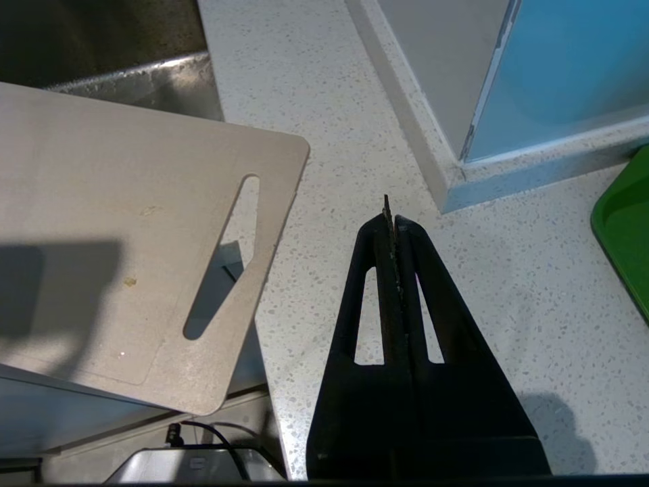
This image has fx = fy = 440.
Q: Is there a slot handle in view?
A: yep
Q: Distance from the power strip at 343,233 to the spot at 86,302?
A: not in the image
